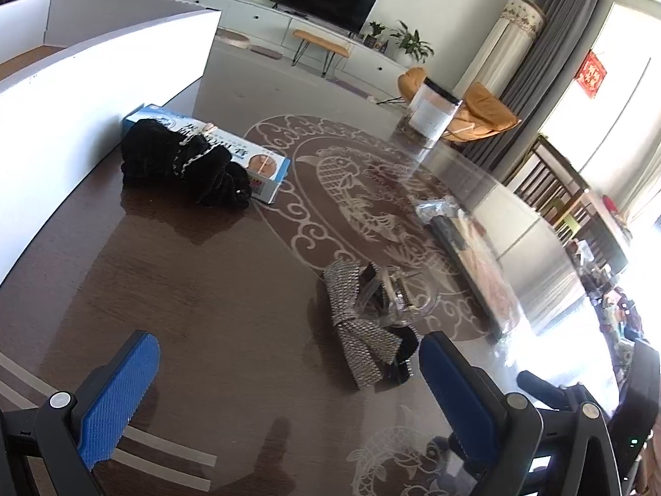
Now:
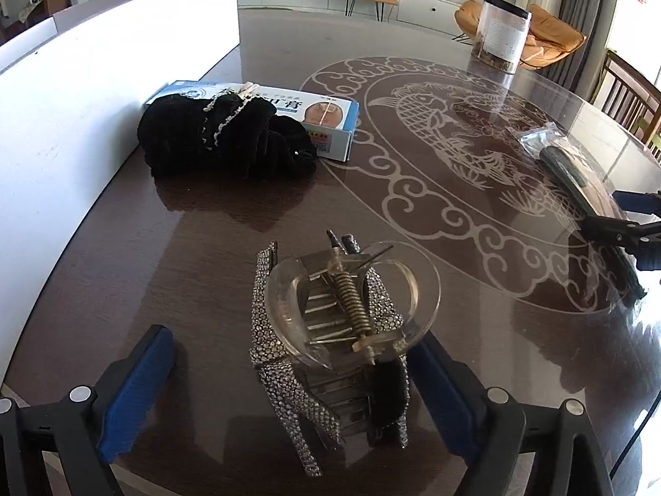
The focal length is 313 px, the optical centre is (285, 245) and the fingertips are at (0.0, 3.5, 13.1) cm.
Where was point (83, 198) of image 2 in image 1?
[64, 187]
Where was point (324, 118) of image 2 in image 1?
[262, 169]
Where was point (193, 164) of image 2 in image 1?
[159, 181]
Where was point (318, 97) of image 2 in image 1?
[260, 149]
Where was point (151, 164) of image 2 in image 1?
[124, 172]
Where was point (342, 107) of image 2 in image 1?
[277, 162]
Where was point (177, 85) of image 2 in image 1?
[151, 109]
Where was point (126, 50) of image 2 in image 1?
[125, 71]
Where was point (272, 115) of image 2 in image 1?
[229, 161]
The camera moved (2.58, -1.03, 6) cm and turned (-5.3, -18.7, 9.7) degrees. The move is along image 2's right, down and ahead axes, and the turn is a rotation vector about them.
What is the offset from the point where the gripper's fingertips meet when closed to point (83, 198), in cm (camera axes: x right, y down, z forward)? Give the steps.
In image 1: (64, 187)
Lens distortion: too large to triangulate
Estimated depth ≈ 16.6 cm
Right of the camera ≈ -12.8 cm
Down from the camera ≈ -3.0 cm
Offset = (right, down, depth) - fingertips = (-12.8, -3.0, 16.6) - (0.0, 3.5, 13.1) = (-12.8, -6.5, 3.5) cm
Would closing now pinch that exact spot? no
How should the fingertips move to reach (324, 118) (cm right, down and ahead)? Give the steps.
In image 1: (262, 169)
Lens distortion: too large to triangulate
Estimated depth ≈ 18.6 cm
Right of the camera ≈ 2.5 cm
Down from the camera ≈ -8.0 cm
Offset = (right, down, depth) - fingertips = (2.5, -8.0, 18.6) - (0.0, 3.5, 13.1) = (2.5, -11.5, 5.5) cm
Would closing now pinch that exact spot? no
